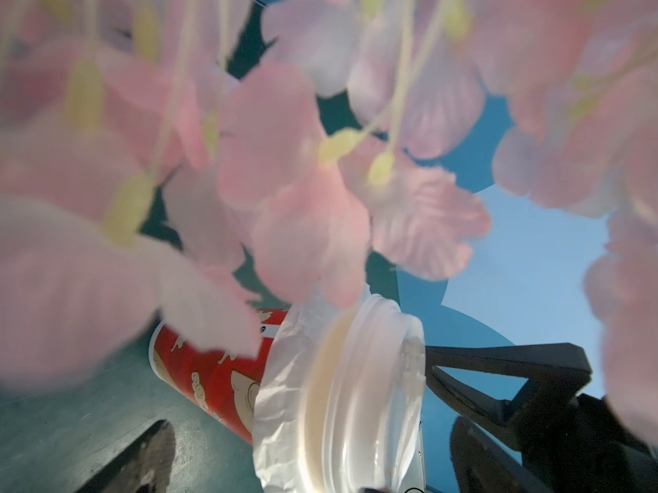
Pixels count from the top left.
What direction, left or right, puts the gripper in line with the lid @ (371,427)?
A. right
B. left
A.
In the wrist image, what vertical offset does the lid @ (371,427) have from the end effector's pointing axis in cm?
0.8cm down
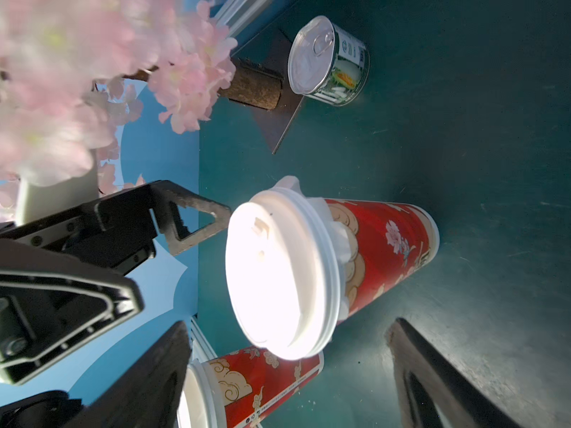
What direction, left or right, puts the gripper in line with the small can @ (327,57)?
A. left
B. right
B.
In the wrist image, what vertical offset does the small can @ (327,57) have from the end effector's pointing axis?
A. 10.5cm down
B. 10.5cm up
B.
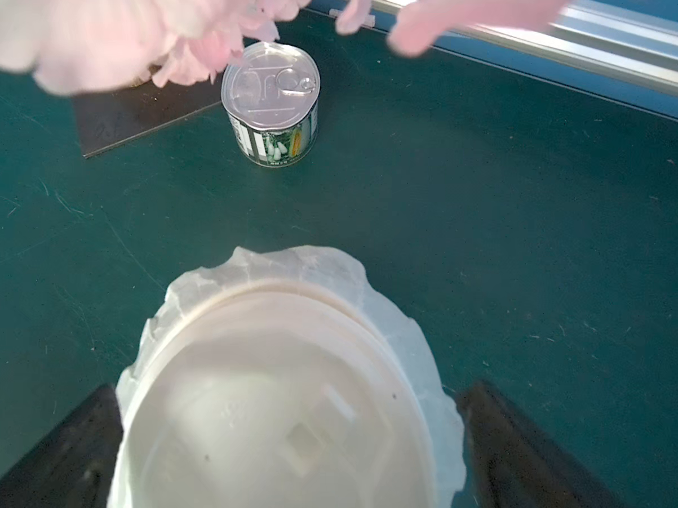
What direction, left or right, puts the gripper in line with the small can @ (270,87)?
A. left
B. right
A.
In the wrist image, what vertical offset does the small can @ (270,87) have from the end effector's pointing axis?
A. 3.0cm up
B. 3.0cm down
A.
